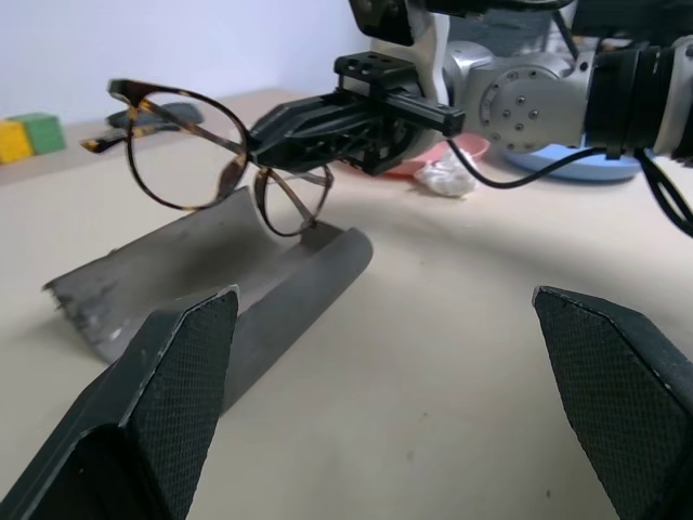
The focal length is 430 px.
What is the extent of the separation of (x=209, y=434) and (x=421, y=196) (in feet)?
1.233

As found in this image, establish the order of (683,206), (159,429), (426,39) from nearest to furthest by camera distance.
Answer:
(159,429), (426,39), (683,206)

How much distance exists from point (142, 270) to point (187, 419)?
0.675 ft

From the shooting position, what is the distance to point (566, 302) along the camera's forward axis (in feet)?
0.292

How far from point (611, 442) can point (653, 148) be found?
0.249m

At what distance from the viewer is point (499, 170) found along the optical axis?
1.669ft

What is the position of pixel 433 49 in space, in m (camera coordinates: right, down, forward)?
(0.047, -0.115, 0.227)

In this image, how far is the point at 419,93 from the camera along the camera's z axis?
237mm

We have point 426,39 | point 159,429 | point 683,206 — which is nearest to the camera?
point 159,429

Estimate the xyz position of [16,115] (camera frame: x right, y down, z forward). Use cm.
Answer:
(-45.7, -20.5, 58.3)

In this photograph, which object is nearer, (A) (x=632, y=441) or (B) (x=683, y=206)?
(A) (x=632, y=441)

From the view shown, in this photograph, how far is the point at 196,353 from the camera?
0.077 metres

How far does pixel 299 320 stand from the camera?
23.8 cm

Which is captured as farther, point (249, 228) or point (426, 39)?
point (249, 228)

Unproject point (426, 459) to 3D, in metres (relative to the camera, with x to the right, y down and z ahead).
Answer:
(0.034, 0.084, 0.180)

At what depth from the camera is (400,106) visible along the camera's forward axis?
0.224m

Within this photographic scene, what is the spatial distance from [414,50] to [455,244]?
162 mm

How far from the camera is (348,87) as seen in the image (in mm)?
238

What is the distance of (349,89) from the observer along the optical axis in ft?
0.781

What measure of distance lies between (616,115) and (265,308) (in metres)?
0.231

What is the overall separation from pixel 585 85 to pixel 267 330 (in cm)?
23.3

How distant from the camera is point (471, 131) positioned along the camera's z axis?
0.973 feet

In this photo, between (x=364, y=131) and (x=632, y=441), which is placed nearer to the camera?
(x=632, y=441)
